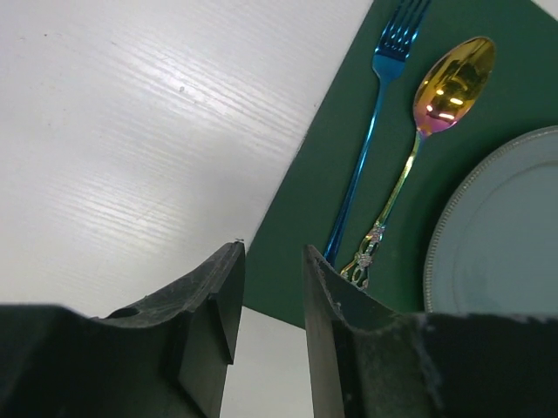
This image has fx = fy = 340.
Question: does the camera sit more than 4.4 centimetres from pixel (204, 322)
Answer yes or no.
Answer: Yes.

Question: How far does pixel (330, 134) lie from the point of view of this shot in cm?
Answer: 24.7

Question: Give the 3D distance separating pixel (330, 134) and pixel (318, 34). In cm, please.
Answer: 6.8

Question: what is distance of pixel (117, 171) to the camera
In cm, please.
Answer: 23.0

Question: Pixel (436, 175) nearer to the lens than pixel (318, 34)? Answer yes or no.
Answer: No.

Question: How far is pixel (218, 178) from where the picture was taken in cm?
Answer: 24.1

